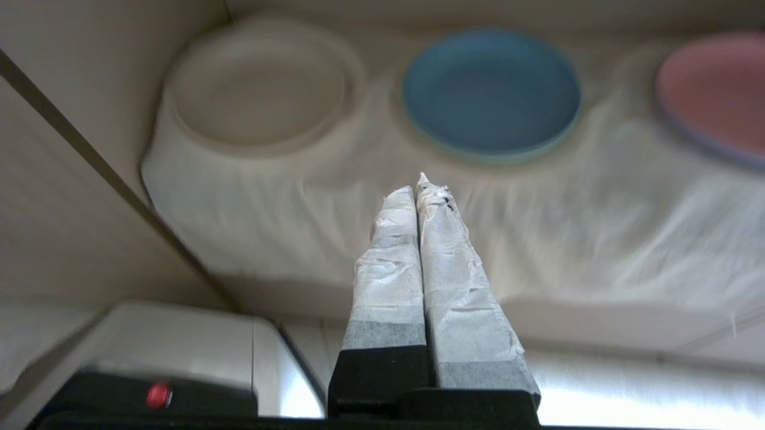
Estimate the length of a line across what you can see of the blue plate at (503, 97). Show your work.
Real span ≈ 19.1 cm
Endpoints: (407, 72), (575, 117)
Span in the image = √((575 - 407)² + (117 - 72)²) = 174 px
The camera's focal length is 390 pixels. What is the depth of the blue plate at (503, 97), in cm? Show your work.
Distance from the camera = focal length · real span / span in the image = 390 · 19.1 / 174 = 42.8 cm
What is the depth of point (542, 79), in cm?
44.9
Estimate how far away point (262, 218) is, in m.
0.451
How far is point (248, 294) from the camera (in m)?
0.668
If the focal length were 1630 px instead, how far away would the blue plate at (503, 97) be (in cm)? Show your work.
Distance from the camera = focal length · real span / span in the image = 1630 · 19.1 / 174 = 178.9 cm
